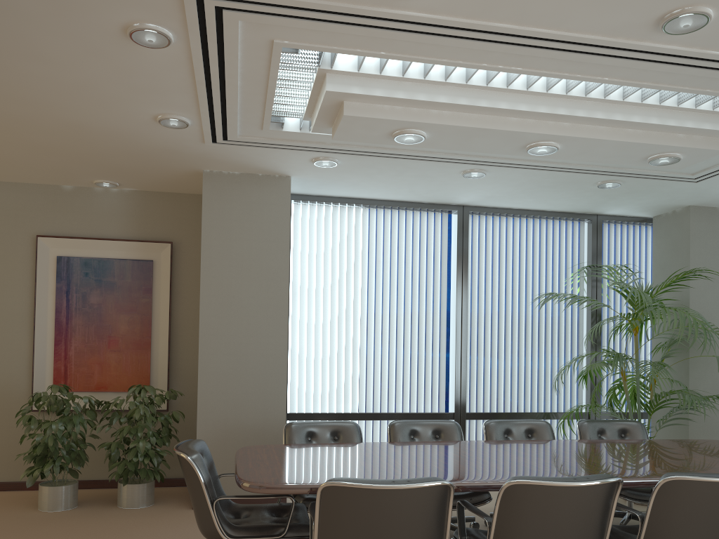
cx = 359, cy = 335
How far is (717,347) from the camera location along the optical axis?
660 centimetres

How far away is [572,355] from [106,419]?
500cm

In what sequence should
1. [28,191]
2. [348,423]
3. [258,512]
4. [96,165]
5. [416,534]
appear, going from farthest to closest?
[28,191]
[96,165]
[348,423]
[258,512]
[416,534]

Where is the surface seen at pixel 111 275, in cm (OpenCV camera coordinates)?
(-250, -61, 625)

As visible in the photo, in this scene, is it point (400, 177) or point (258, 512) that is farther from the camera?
point (400, 177)

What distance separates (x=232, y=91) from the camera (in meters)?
3.82

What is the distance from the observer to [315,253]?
6579 mm

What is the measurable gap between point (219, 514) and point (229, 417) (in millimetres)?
2170

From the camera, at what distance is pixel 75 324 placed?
6.18 meters

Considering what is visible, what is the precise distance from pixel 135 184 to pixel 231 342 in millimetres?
1960

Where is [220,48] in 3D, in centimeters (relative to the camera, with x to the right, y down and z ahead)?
(-73, -152, 328)

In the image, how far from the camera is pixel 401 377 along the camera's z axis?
670cm

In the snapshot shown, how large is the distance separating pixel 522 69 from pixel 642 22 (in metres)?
0.67

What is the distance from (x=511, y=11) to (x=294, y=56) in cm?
123

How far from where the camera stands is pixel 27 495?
5.91m

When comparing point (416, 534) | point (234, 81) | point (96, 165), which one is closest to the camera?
point (416, 534)

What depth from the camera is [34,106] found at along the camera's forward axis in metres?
4.15

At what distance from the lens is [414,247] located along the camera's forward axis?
265 inches

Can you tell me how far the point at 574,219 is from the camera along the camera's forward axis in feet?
23.2

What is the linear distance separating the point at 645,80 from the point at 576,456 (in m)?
2.39

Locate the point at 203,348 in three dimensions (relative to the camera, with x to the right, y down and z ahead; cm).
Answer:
(-140, 12, 555)

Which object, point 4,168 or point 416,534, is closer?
point 416,534

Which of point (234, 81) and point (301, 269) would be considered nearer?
point (234, 81)
